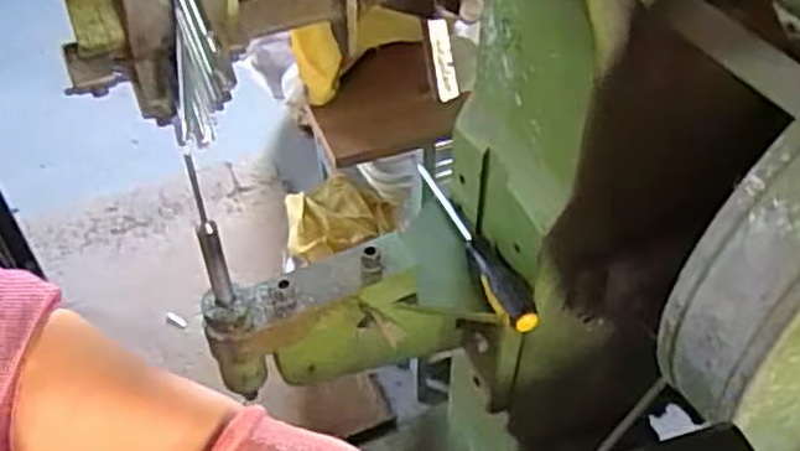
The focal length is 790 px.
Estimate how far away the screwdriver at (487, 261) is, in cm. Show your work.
Edge pixels: (421, 164), (532, 331)
Real size across the view ~ 19.0 cm
Apparent size = sqrt((532 - 421)**2 + (331 - 164)**2) = 201 px
Depth = focal length * real size / apparent size = 790 * 19.0 / 201 = 74.7 cm
